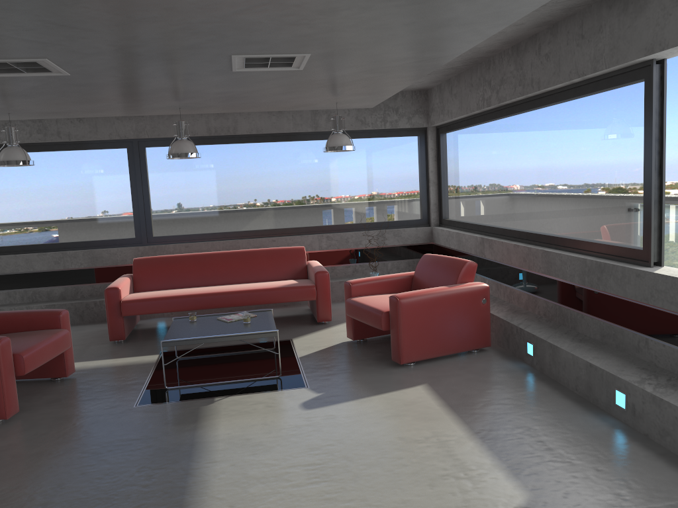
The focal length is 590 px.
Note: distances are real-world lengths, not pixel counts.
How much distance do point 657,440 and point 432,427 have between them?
140 centimetres

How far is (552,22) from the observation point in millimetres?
5086

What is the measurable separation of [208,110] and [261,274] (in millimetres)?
2160

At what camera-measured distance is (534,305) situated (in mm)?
5890

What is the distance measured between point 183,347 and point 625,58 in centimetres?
501

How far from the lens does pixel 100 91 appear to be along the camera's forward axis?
5.31 meters

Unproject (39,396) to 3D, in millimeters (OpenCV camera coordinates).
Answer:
(-2608, 1242, 5111)

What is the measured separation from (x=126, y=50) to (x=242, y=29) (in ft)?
2.93

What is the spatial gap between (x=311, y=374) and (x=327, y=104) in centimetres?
336

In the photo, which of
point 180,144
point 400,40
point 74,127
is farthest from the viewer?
point 74,127

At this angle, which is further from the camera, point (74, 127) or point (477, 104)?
point (74, 127)

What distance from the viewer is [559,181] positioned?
5.62m

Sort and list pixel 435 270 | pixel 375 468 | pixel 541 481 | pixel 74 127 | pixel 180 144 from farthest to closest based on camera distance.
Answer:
pixel 74 127 > pixel 180 144 > pixel 435 270 > pixel 375 468 > pixel 541 481

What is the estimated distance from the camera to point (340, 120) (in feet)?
22.7

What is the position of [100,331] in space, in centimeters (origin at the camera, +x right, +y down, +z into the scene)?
(-303, 98, 745)

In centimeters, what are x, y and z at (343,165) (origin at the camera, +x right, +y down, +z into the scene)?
(7, -132, 874)

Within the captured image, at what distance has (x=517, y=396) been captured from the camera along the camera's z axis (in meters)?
4.52

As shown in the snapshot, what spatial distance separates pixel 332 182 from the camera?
874 centimetres

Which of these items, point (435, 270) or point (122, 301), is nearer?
point (435, 270)

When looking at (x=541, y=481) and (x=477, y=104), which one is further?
(x=477, y=104)

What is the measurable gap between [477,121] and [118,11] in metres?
5.16

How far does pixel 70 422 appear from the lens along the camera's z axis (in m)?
4.49

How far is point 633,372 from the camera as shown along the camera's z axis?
405 cm
